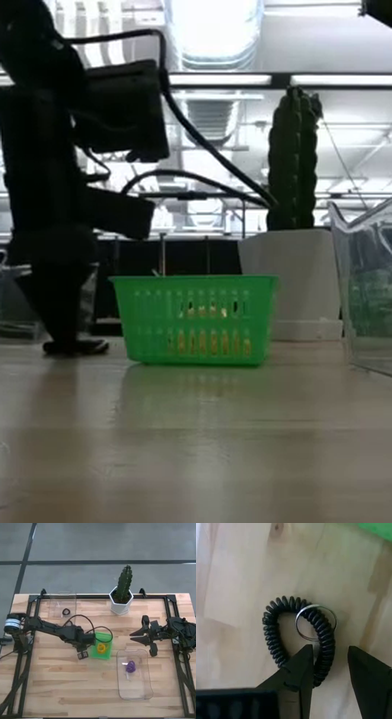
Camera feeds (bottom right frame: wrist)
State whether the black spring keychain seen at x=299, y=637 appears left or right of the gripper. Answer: Left.
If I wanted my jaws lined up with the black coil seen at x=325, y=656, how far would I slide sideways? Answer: Left 0.5 cm.
